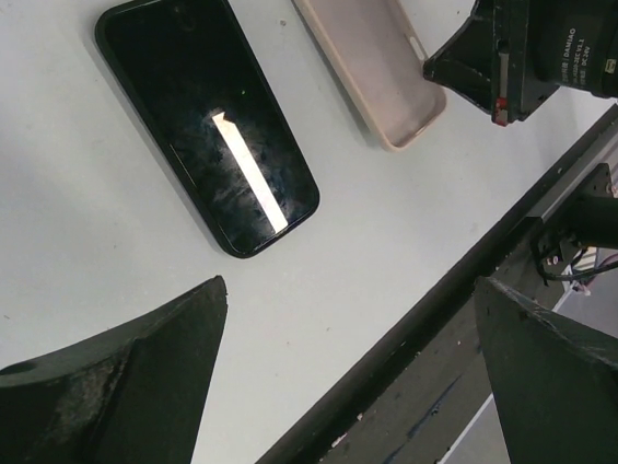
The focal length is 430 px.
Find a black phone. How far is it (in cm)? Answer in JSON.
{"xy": [173, 45], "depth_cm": 22.9}
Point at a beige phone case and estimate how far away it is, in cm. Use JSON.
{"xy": [356, 18], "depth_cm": 30.9}
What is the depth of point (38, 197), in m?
0.206
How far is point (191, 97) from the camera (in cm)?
23.7
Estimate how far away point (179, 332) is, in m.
0.110
